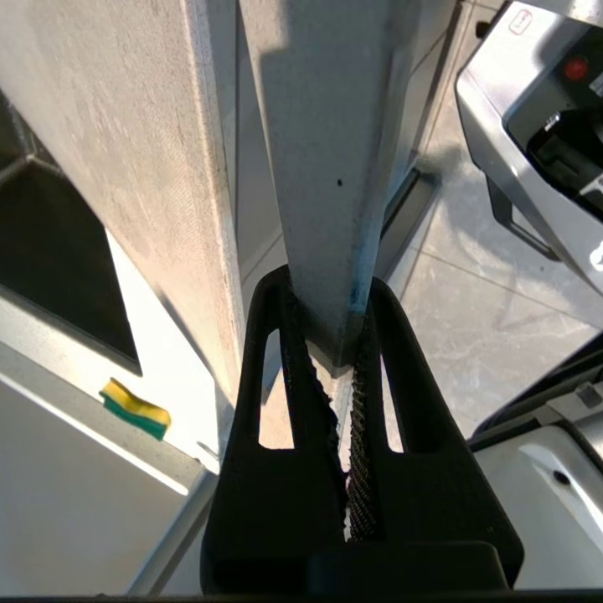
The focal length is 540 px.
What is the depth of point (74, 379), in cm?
80.6
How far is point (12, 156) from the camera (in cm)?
85.6
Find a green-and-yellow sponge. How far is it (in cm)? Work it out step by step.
Position in the image: (130, 407)
Opposite edges: (102, 389), (167, 428)
Span in the image = √((167 - 102)² + (428 - 389)²) = 76 px
True span ≈ 9.9 cm
Depth = focal length · true span / span in the image = 540 · 9.9 / 76 = 70.3 cm
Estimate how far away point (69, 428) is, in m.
0.812
